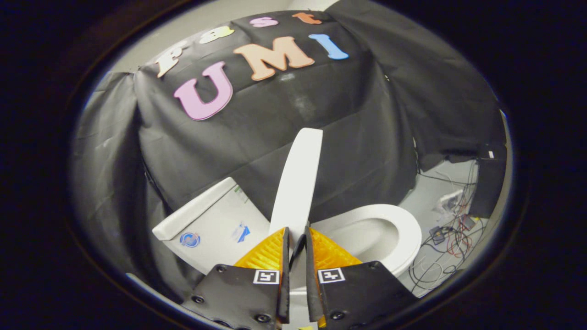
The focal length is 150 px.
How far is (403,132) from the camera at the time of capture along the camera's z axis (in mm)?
711

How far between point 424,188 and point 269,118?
0.936m

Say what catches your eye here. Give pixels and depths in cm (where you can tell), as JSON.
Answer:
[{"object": "toilet", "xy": [376, 229]}, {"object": "black cloth wall", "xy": [206, 151], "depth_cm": 56.4}, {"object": "floor", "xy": [426, 201]}, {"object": "dark box", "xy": [488, 183]}]

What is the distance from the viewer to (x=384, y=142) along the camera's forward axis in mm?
699

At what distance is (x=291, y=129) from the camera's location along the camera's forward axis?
23.88 inches

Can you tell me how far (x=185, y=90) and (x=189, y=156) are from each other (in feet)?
1.251

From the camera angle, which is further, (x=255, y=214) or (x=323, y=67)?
(x=323, y=67)

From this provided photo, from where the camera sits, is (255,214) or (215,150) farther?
(215,150)

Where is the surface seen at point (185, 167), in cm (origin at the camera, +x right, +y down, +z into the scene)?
(-51.5, -1.6, 55.4)

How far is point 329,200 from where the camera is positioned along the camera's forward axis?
0.696 metres

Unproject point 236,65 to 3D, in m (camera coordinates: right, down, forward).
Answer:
(-0.276, -0.555, 0.476)

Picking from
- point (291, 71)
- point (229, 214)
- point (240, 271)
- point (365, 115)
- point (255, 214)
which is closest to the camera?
point (240, 271)

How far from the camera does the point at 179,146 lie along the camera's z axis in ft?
1.744

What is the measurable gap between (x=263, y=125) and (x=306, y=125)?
0.178m

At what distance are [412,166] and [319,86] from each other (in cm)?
78.5

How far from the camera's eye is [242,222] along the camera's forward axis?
0.358 metres

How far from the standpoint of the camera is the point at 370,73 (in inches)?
23.69

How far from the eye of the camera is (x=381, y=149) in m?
0.703
